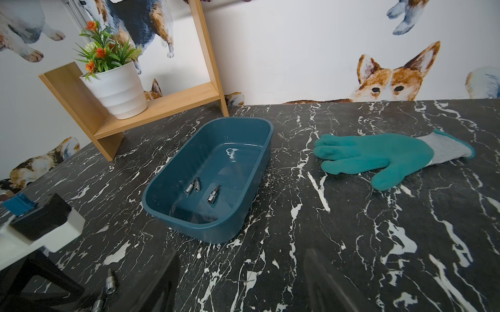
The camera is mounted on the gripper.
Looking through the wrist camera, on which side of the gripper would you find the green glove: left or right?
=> right
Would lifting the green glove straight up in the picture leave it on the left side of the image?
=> no
